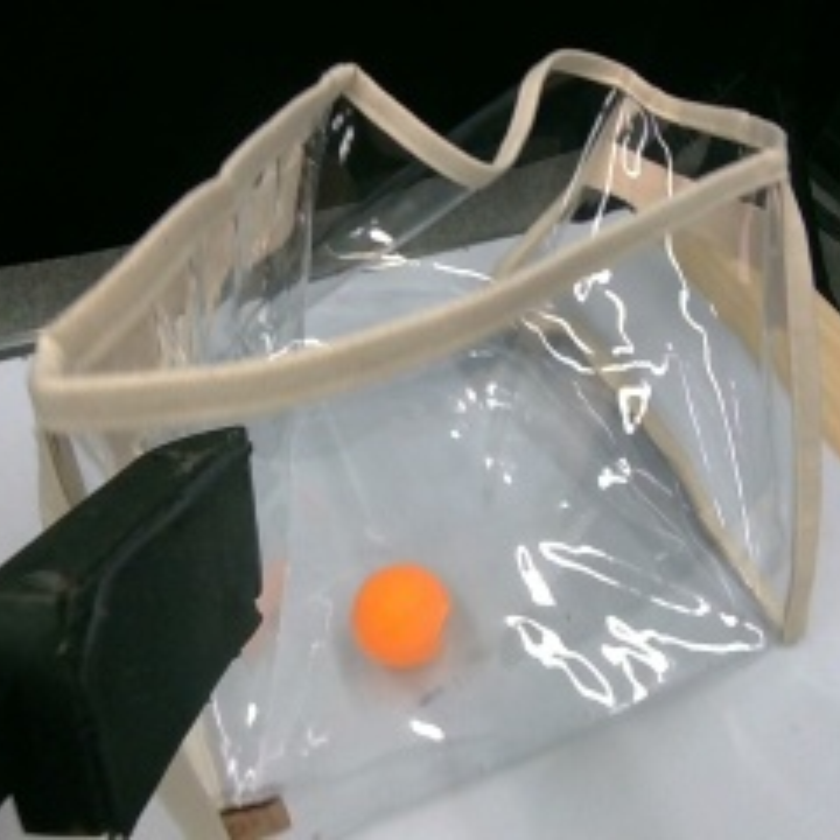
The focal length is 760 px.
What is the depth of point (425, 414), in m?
0.399
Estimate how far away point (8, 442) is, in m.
0.366
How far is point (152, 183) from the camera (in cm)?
122.2
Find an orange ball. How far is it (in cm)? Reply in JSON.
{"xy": [400, 617], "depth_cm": 31.9}
